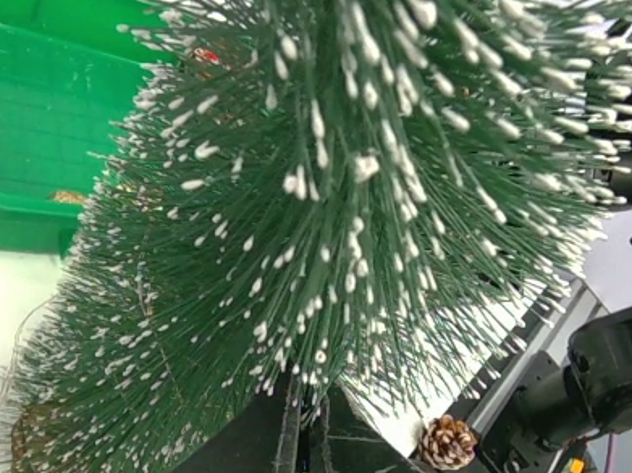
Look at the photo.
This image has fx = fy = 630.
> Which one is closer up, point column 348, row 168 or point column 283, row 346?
point column 348, row 168
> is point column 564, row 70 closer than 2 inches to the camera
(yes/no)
no
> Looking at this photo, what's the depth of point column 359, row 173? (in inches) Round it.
roughly 4 inches
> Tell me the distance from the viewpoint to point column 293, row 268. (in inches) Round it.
roughly 5 inches
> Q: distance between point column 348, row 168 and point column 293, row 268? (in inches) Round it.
roughly 1 inch
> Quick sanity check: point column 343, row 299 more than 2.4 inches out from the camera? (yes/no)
yes
